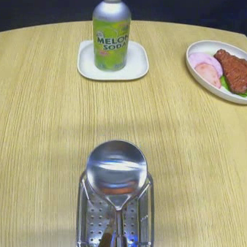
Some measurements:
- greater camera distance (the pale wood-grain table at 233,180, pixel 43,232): The pale wood-grain table at 233,180.
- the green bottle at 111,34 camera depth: 37.0 centimetres.
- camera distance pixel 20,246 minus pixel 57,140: -10.4 centimetres.
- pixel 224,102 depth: 42.9 centimetres.
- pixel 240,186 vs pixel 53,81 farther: Pixel 53,81.
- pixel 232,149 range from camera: 36.5 centimetres.
